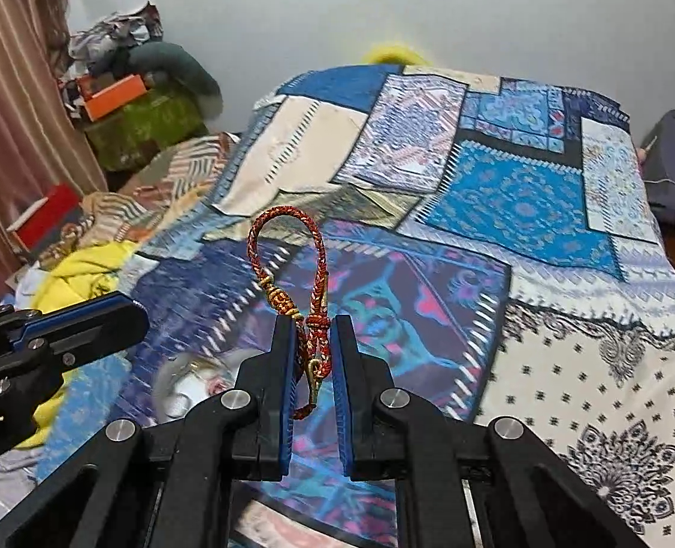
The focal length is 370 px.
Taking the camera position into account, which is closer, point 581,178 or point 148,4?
point 581,178

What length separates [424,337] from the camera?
26.9cm

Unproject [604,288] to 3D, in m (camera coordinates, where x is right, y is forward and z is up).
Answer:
(0.251, 0.282, -0.021)

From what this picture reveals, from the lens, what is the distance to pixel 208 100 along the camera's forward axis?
1644 mm

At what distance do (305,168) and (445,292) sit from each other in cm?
38.8

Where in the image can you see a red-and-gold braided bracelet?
(285,230)

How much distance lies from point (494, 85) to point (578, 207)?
325mm

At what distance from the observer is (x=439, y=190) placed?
0.518m

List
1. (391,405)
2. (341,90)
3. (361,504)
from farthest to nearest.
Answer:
(341,90)
(361,504)
(391,405)

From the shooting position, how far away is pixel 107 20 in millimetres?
1165

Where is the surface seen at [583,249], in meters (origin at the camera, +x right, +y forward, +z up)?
(0.302, 0.381, 0.021)

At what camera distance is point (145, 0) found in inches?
49.41

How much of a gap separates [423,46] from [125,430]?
4.779 feet

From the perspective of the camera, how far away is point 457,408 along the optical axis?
237 millimetres

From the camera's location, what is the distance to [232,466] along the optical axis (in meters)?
0.068

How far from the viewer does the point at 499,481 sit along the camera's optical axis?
6.1 cm

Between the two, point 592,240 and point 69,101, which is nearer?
point 592,240

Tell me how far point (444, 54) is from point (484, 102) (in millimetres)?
770
